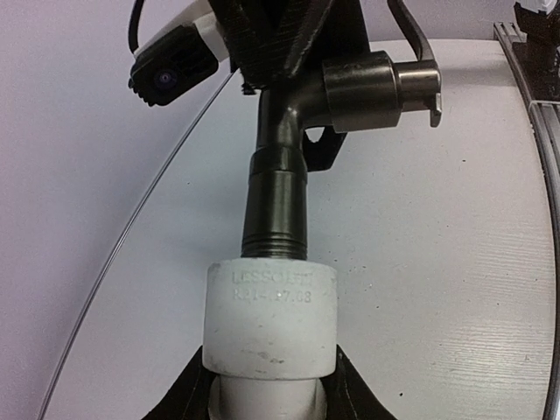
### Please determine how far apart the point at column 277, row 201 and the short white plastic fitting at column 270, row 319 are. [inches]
1.3

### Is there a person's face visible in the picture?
No, there isn't one.

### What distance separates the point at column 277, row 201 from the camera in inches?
3.3

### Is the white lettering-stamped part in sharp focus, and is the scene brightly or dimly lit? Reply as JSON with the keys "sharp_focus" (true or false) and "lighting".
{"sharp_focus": false, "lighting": "dim"}

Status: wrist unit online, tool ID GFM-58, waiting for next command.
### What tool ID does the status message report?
The status message reports the tool ID GFM-58.

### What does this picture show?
A close view of a dark metal tube with a side clamp and lever, running into a white cylindrical collar, with a small camera-like device at the upper left and a pale flat surface behind.

